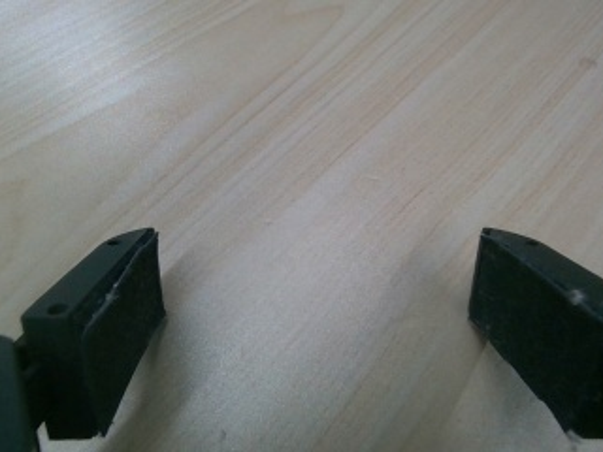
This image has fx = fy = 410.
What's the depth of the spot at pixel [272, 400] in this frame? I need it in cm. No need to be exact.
About 10cm.
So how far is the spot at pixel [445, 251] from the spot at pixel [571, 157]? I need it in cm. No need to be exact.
I get 6cm.
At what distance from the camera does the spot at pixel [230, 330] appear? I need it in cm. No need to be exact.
That's 10cm.
